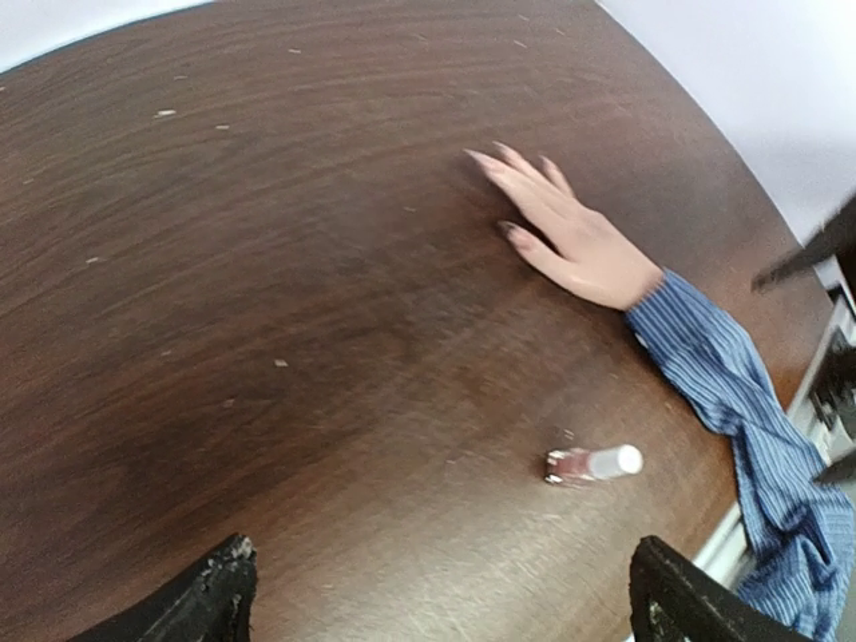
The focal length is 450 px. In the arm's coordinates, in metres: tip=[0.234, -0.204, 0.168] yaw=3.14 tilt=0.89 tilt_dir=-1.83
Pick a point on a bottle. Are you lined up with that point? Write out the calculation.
Bottle: at (593, 464)
Spot straight below the gripper: (357, 541)
Gap right in the picture: about 0.129 m
Gap up in the picture: about 0.042 m
Picture right, in the arm's axes = (cos(yaw), sin(yaw)) = (cos(3.14), sin(3.14)) = (-1.000, 0.002)
Picture up, in the arm's axes = (-sin(yaw), cos(yaw)) = (-0.002, -1.000)
Move = gap right * picture right + gap up * picture up = 0.129 * (-1.000, 0.002) + 0.042 * (-0.002, -1.000) = (-0.129, -0.042) m
Target = tip + move = (0.234, -0.204) + (-0.129, -0.042) = (0.105, -0.246) m
Length of the move = sqrt((-0.129)^2 + (-0.042)^2) = 0.136 m
Lined up (within 0.02 m)? 0.136 >= 0.02, so no
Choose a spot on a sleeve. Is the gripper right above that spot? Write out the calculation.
Sleeve: at (722, 361)
Spot straight below the gripper: (357, 541)
Gap right in the picture: about 0.266 m
Gap up in the picture: about 0.118 m
Picture right, in the arm's axes = (cos(yaw), sin(yaw)) = (cos(3.14), sin(3.14)) = (-1.000, 0.002)
Picture up, in the arm's axes = (-sin(yaw), cos(yaw)) = (-0.002, -1.000)
Move = gap right * picture right + gap up * picture up = 0.266 * (-1.000, 0.002) + 0.118 * (-0.002, -1.000) = (-0.266, -0.117) m
Target = tip + move = (0.234, -0.204) + (-0.266, -0.117) = (-0.032, -0.321) m
Length of the move = sqrt((-0.266)^2 + (-0.117)^2) = 0.291 m
Lined up (within 0.02 m)? 0.291 >= 0.02, so no
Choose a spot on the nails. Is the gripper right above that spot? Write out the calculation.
Nails: at (507, 230)
Spot straight below the gripper: (357, 541)
Gap right in the picture: about 0.102 m
Gap up in the picture: about 0.228 m
Picture right, in the arm's axes = (cos(yaw), sin(yaw)) = (cos(3.14), sin(3.14)) = (-1.000, 0.002)
Picture up, in the arm's axes = (-sin(yaw), cos(yaw)) = (-0.002, -1.000)
Move = gap right * picture right + gap up * picture up = 0.102 * (-1.000, 0.002) + 0.228 * (-0.002, -1.000) = (-0.102, -0.228) m
Target = tip + move = (0.234, -0.204) + (-0.102, -0.228) = (0.132, -0.432) m
Length of the move = sqrt((-0.102)^2 + (-0.228)^2) = 0.250 m
Lined up (within 0.02 m)? 0.250 >= 0.02, so no
